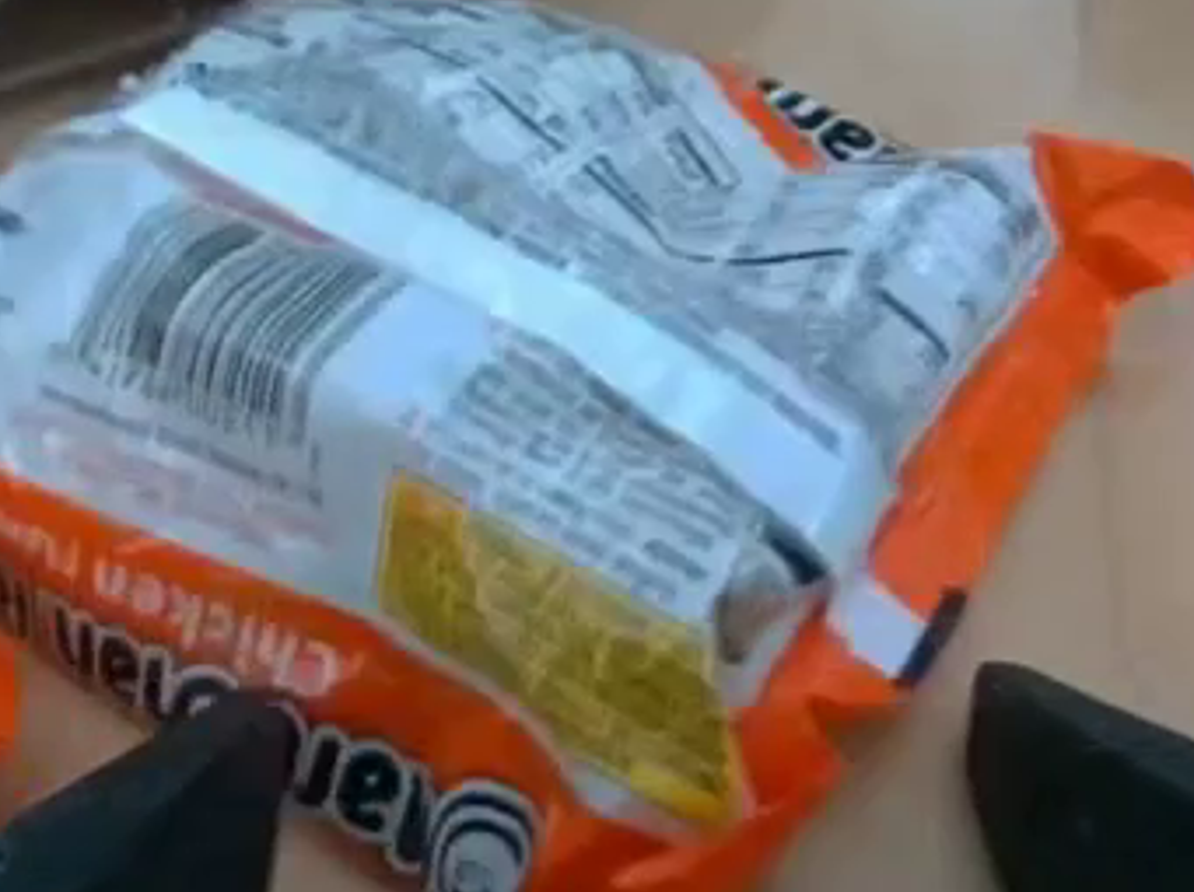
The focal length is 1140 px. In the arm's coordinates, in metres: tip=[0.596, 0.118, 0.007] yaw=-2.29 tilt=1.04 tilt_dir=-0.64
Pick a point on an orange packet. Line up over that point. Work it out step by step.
Orange packet: pixel (481, 449)
Going straight down, the gripper lands at: (626, 740)
Offset right in the picture ≈ -0.010 m
Offset up in the picture ≈ 0.015 m
Picture right, in the arm's axes = (cos(yaw), sin(yaw)) = (cos(-2.29), sin(-2.29)) = (-0.659, -0.752)
Picture up, in the arm's axes = (-sin(yaw), cos(yaw)) = (0.752, -0.659)
Move = offset right × picture right + offset up × picture up = -0.010 × (-0.659, -0.752) + 0.015 × (0.752, -0.659) = (0.018, -0.002) m
New position = tip + move = (0.596, 0.118) + (0.018, -0.002) = (0.614, 0.116) m
Length of the move = √(0.018² + (-0.002)²) = 0.018 m
Lined up to begin with (within 0.02 m)? 0.018 < 0.02, so yes
